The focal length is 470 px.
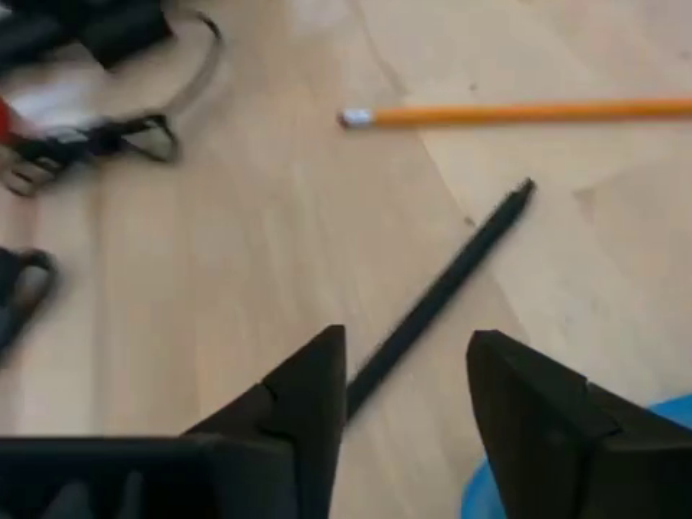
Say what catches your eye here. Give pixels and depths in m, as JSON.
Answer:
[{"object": "orange pencil", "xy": [529, 110], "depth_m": 0.227}, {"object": "black pen", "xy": [451, 289], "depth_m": 0.195}]

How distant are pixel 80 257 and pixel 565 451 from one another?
0.277 metres

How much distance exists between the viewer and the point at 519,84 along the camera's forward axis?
24.2cm

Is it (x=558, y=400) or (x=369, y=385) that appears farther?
(x=369, y=385)

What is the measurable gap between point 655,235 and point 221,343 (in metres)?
0.192

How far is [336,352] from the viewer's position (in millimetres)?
89

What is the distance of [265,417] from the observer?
6.4 centimetres

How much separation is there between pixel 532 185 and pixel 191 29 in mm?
284

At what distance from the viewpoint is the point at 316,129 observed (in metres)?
0.267

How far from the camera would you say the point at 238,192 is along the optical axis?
260 mm

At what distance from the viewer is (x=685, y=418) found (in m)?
0.151

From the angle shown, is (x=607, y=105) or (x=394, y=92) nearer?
(x=607, y=105)

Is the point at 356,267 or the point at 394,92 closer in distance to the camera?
the point at 356,267

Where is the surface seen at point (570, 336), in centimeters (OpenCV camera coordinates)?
(8.6, 3.0, 17.6)

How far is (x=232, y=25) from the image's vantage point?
34.2 centimetres

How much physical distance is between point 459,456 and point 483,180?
4.82 inches

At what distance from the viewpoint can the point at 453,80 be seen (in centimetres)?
25.6

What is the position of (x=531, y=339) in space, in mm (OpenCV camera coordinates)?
(72, 31, 180)
